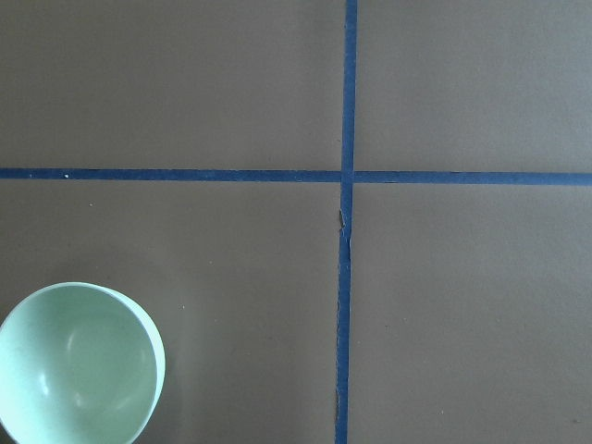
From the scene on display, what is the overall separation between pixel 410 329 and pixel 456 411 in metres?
0.075

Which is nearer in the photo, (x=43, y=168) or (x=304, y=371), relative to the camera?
(x=304, y=371)

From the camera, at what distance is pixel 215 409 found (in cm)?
36.7

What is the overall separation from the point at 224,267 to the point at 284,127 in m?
0.133

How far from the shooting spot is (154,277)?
37.7cm

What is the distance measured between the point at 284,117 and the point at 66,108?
0.662ft

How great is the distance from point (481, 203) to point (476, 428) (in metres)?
0.184

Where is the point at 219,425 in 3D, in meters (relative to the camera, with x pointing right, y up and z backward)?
(-0.066, -0.175, -0.366)

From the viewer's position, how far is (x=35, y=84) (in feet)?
1.296

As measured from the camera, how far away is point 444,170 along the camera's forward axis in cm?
36.0

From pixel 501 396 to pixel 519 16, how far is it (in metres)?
0.317

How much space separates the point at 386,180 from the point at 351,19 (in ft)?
0.472

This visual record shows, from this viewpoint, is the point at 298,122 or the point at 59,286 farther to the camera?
the point at 298,122

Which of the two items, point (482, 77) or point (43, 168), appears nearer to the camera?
point (482, 77)

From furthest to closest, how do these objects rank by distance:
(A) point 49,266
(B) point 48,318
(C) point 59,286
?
(A) point 49,266
(B) point 48,318
(C) point 59,286

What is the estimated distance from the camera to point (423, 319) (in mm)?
355

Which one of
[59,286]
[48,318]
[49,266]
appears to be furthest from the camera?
[49,266]

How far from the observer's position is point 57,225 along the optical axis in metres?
0.387

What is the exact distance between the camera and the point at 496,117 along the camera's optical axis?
35.8 centimetres

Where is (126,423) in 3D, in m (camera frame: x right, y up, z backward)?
(-0.138, -0.163, -0.344)

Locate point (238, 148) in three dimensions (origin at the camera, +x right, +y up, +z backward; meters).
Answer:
(-0.052, 0.063, -0.376)

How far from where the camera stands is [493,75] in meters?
0.360

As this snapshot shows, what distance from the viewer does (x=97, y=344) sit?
1.210ft
